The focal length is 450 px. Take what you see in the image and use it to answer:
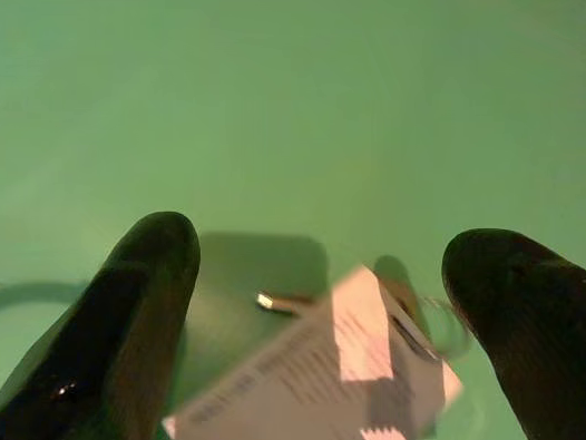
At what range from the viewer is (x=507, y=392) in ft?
0.28

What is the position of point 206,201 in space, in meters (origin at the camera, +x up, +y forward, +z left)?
(0.006, 0.137, 0.026)

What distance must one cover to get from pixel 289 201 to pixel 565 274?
87 mm

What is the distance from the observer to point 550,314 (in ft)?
0.25

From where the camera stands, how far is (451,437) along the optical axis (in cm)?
11.7

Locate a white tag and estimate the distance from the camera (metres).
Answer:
[314,398], 0.116 metres

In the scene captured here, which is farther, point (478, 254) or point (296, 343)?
point (296, 343)

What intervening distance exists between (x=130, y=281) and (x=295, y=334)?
0.206 ft

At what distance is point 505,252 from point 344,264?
0.06 m

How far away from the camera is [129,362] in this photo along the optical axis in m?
0.06

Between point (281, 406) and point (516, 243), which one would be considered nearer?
point (516, 243)

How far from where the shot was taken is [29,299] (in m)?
0.11

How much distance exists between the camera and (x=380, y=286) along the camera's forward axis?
0.14m

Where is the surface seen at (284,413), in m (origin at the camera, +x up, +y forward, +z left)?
(-0.048, 0.112, 0.002)

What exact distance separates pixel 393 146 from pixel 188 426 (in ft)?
0.38

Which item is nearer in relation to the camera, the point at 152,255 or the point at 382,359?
the point at 152,255

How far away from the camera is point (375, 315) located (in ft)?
0.43

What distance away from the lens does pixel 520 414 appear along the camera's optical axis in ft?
0.26
